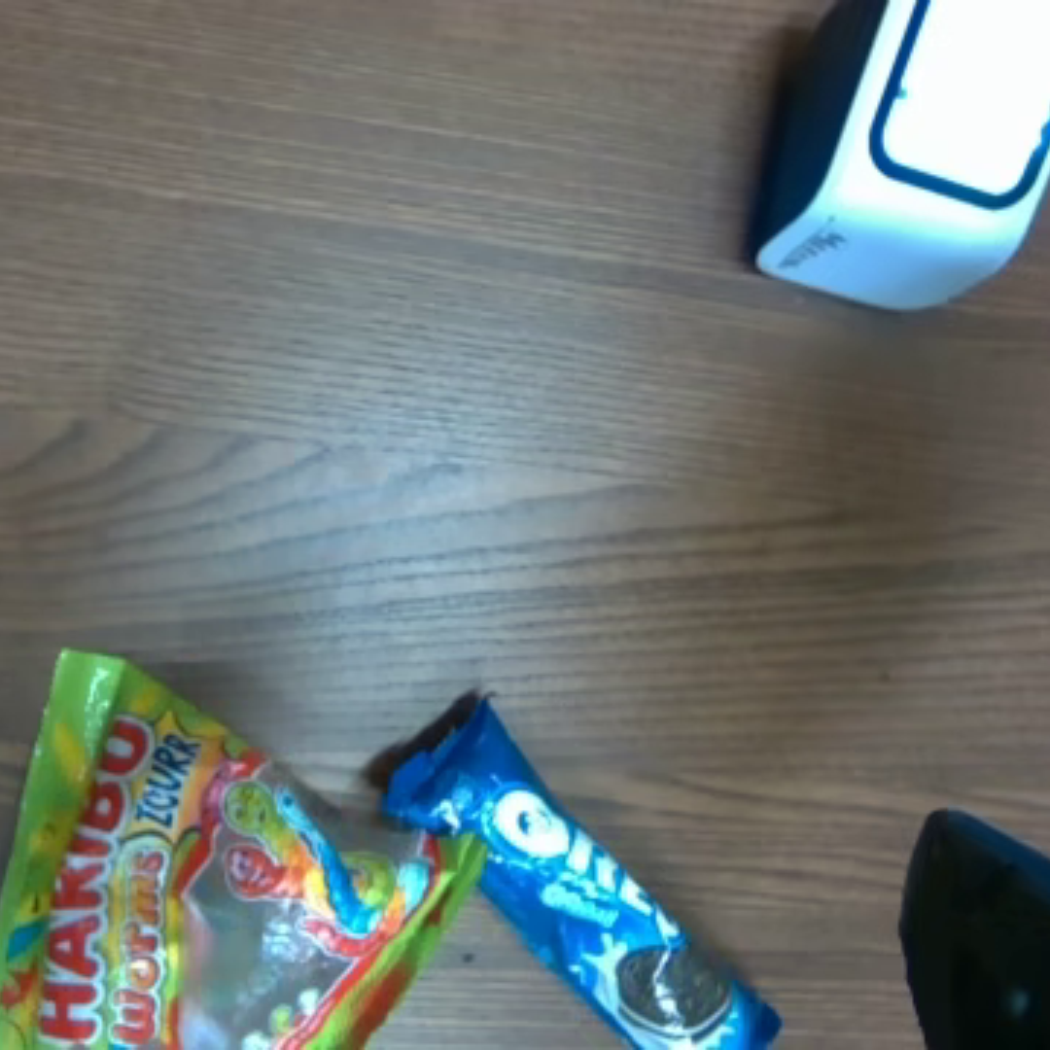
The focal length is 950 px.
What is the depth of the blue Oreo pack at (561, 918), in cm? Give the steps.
Real size ≈ 4.5 cm
Edges: (531, 947), (619, 866)
Size in the image = √((619 - 531)² + (947 - 866)²) = 120 px
Distance from the camera = focal length × real size / size in the image = 950 × 4.5 / 120 = 35.6 cm
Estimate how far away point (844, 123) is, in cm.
35.0
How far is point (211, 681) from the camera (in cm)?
36.2
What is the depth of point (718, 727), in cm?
40.1
